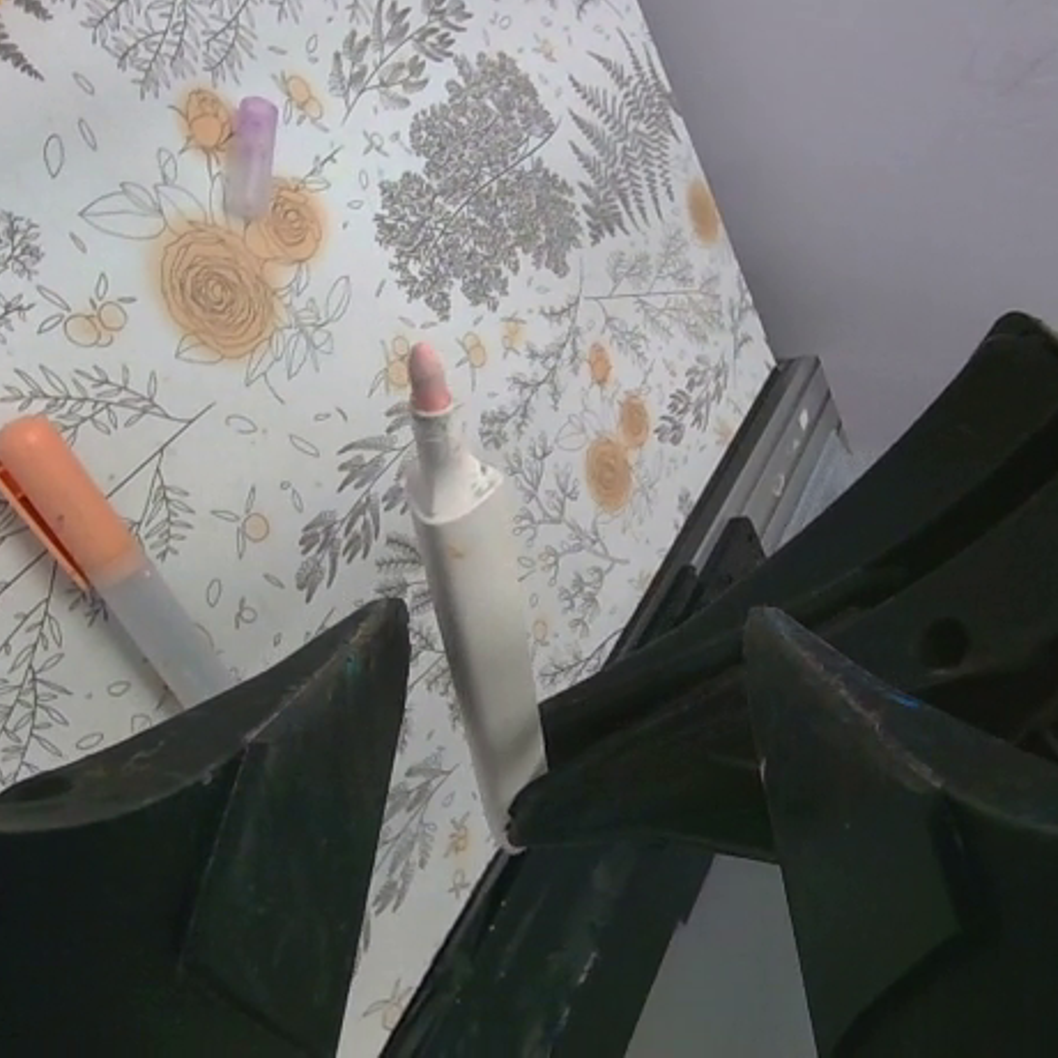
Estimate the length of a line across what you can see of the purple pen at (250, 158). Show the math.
Real size ≈ 4.0 cm
Edges: (246, 217), (256, 98)
Apparent size = sqrt((256 - 246)^2 + (217 - 98)^2) = 119 px
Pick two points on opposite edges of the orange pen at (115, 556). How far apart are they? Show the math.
Real size ≈ 1.9 cm
Edges: (78, 585), (137, 541)
Apparent size = sqrt((137 - 78)^2 + (585 - 541)^2) = 74 px
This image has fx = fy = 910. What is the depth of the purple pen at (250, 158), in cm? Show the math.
Depth = focal length * real size / apparent size = 910 * 4.0 / 119 = 30.6 cm
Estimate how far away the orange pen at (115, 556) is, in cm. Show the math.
Depth = focal length * real size / apparent size = 910 * 1.9 / 74 = 23.4 cm
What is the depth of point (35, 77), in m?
0.249
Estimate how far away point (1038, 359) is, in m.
0.149
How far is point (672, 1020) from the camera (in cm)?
45.8
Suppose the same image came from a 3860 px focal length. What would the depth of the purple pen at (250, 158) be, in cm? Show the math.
Depth = focal length * real size / apparent size = 3860 * 4.0 / 119 = 129.7 cm
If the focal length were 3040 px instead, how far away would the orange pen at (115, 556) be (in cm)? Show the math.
Depth = focal length * real size / apparent size = 3040 * 1.9 / 74 = 78.1 cm
